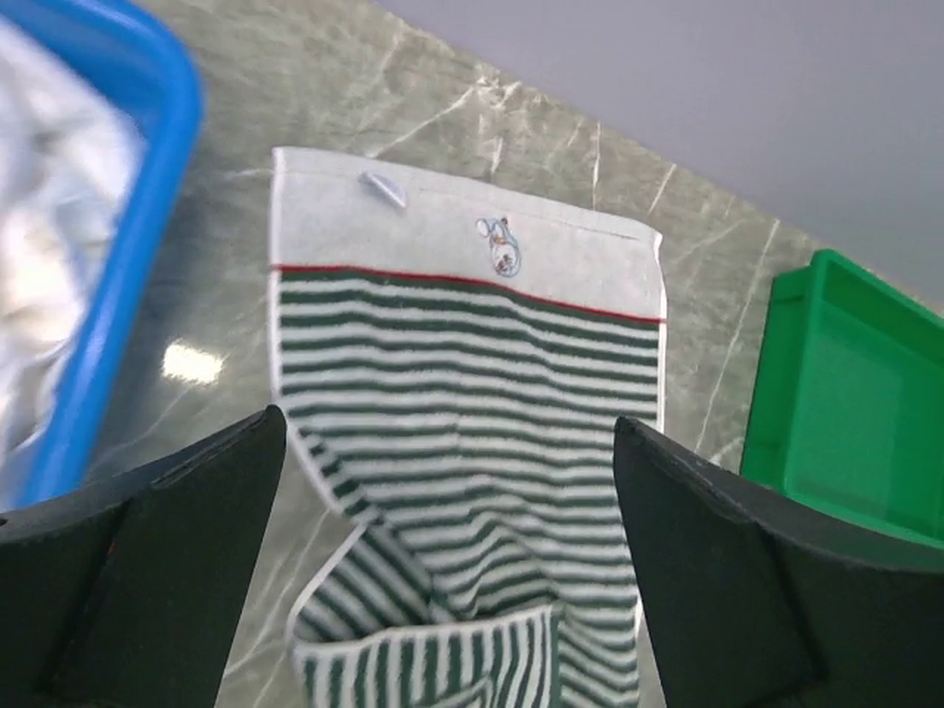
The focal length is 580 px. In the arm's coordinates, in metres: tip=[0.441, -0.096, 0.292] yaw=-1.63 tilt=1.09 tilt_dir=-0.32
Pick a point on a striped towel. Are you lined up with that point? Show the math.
Striped towel: pixel (466, 335)
Where the gripper would land if lowered vertically: (286, 433)
Offset right in the image ≈ 0.131 m
Offset up in the image ≈ 0.079 m
Image right, in the arm's axes = (cos(yaw), sin(yaw)) = (cos(-1.63), sin(-1.63)) = (-0.059, -0.998)
Image up, in the arm's axes = (-sin(yaw), cos(yaw)) = (0.998, -0.059)
Move = offset right * image right + offset up * image up = 0.131 * (-0.059, -0.998) + 0.079 * (0.998, -0.059) = (0.071, -0.135) m
New position = tip + move = (0.441, -0.096) + (0.071, -0.135) = (0.512, -0.231) m
Distance to move = sqrt(0.071^2 + (-0.135)^2) = 0.153 m
Lined up (within 0.02 m)? 0.153 >= 0.02, so no
